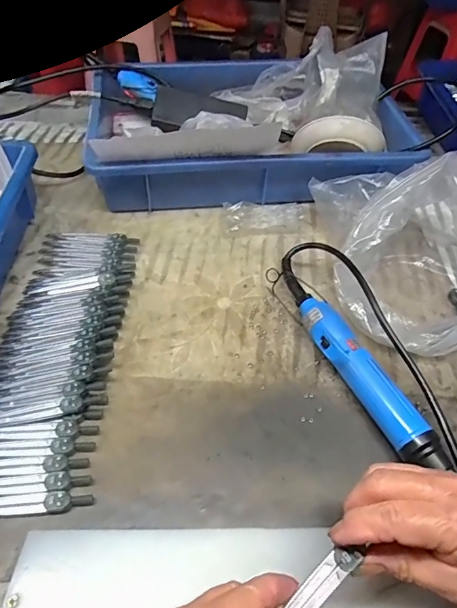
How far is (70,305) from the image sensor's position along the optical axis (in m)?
0.44

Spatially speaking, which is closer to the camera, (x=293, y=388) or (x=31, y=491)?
(x=31, y=491)

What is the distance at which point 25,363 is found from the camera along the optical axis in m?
0.40

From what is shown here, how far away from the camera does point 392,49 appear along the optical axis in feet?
6.71

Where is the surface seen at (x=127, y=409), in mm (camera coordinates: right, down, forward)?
(-90, 93, 387)

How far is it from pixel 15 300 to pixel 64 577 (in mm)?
274

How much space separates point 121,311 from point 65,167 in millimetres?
300

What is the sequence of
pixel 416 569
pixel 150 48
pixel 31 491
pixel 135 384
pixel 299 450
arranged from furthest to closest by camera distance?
pixel 150 48 → pixel 135 384 → pixel 299 450 → pixel 31 491 → pixel 416 569

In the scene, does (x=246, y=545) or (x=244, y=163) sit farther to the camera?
(x=244, y=163)

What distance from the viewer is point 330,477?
349mm

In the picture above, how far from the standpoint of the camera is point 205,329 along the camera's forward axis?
450mm

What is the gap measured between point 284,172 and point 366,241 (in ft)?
0.46

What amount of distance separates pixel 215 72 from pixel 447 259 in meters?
0.44

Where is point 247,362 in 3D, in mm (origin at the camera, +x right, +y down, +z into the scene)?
(19, 57, 426)

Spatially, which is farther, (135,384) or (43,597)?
(135,384)

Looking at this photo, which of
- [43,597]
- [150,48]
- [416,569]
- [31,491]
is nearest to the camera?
[416,569]

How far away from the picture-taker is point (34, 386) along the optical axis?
38.4cm

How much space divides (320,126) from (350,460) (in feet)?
1.26

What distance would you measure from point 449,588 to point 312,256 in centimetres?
36.8

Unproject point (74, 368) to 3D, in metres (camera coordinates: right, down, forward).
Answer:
(-0.137, 0.058, 0.389)

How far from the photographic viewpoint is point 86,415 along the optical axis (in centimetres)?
37.4

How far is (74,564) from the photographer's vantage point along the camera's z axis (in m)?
0.30

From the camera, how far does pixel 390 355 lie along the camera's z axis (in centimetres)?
43.3
